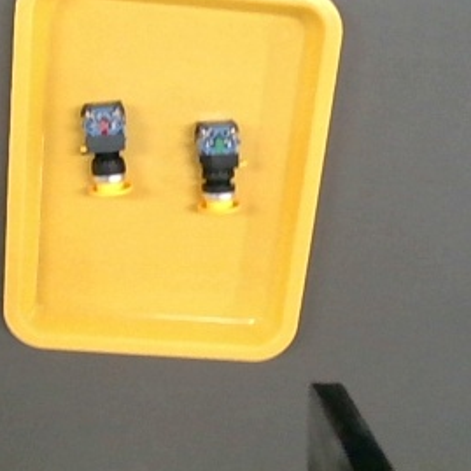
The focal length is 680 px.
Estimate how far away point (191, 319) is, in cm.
64.1
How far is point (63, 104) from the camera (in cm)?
58.6
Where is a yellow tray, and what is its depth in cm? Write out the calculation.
Pixel: (133, 272)
Edge pixels: (9, 153), (321, 176)
Apparent span = sqrt((321 - 9)**2 + (176 - 153)**2) = 313 px
Physical span ~ 26.7 cm
Depth = focal length * physical span / apparent span = 680 * 26.7 / 313 = 58.0 cm
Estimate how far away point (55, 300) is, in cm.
63.3
